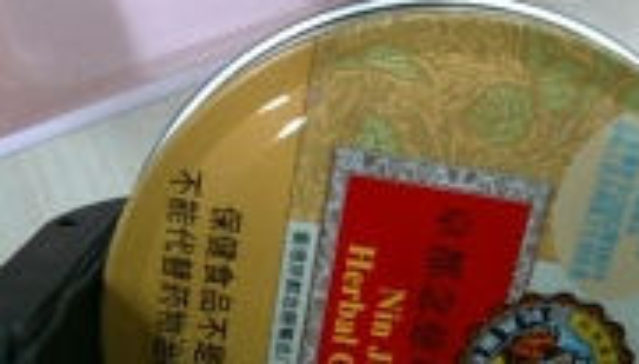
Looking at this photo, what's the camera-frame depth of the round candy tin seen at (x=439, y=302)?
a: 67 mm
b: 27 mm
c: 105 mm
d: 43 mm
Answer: a
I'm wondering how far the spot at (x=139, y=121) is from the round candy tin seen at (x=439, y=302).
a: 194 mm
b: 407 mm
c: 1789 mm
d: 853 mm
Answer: a
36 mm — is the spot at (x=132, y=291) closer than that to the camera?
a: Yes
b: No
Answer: b
